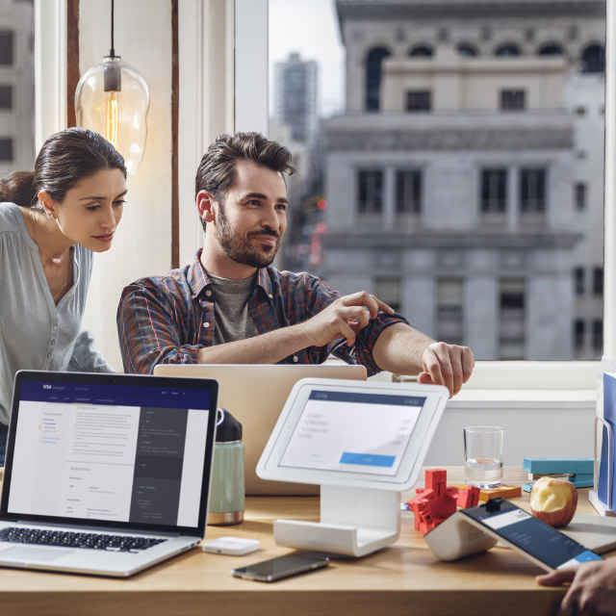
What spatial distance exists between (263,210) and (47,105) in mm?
1025

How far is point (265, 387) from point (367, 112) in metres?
5.47

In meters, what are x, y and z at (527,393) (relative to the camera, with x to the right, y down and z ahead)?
(0.76, 0.29, 2.90)

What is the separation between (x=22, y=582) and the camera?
41.2 inches

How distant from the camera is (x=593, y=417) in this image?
273cm

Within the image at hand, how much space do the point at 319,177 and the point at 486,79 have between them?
354cm

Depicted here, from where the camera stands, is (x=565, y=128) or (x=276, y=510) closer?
(x=276, y=510)

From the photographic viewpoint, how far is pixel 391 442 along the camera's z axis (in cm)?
118

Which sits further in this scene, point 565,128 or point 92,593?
point 565,128

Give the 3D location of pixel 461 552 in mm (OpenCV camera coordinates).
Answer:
(204, 325, 1120)

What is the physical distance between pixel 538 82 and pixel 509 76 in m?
0.25

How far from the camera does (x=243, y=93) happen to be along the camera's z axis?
9.34 ft

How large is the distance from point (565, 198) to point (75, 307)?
8525 millimetres

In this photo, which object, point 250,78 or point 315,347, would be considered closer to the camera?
point 315,347

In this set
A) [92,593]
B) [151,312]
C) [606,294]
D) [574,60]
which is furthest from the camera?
[574,60]

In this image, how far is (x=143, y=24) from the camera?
2752 millimetres

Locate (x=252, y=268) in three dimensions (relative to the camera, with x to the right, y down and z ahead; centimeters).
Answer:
(-15, -11, 222)

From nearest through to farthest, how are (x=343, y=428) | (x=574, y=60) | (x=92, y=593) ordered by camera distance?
(x=92, y=593) → (x=343, y=428) → (x=574, y=60)

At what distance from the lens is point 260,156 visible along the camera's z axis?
2217 millimetres

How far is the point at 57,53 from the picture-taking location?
2.76 meters

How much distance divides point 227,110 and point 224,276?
83cm

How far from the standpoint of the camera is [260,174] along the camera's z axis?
221 centimetres

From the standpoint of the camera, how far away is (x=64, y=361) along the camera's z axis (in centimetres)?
218
